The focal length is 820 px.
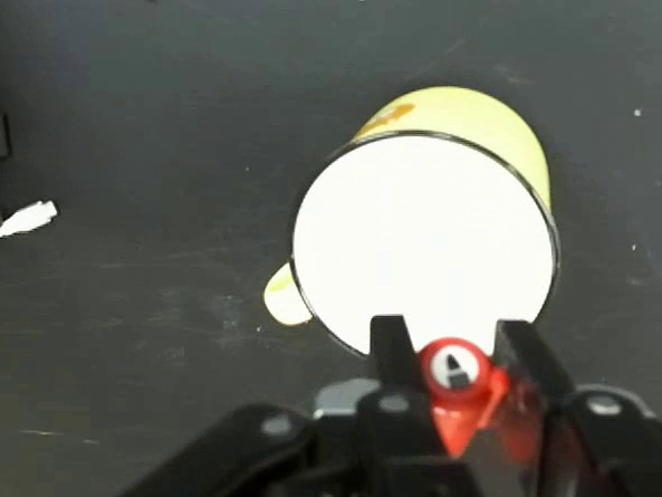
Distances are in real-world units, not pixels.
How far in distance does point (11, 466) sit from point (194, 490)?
490mm

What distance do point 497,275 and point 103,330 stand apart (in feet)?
0.856

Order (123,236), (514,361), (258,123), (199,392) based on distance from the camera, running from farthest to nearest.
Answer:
(199,392) > (123,236) > (258,123) > (514,361)

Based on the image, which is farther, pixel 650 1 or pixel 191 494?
pixel 650 1

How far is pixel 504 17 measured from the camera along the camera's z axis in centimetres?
33.9

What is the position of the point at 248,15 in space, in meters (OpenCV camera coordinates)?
(-0.037, -0.103, 0.366)

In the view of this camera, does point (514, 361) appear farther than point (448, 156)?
No

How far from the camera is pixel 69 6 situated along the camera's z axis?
15.13 inches

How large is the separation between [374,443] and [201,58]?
295 mm

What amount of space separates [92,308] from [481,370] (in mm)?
343

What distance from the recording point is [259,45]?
0.370 metres

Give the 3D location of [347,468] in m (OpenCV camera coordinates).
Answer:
(0.002, 0.032, 0.119)

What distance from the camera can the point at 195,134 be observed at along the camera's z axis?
0.397m

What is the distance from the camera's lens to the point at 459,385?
158mm

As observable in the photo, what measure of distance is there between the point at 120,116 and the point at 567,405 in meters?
0.321

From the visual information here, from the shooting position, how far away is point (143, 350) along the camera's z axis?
46.5 centimetres

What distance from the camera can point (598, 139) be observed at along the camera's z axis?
0.350 metres

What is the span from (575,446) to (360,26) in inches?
10.48

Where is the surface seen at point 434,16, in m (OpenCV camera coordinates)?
(0.043, -0.096, 0.346)

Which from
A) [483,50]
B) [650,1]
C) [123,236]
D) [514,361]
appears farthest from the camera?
[123,236]

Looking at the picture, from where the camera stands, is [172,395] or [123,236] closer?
[123,236]

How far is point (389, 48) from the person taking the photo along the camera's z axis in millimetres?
356

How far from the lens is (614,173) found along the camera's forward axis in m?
0.355
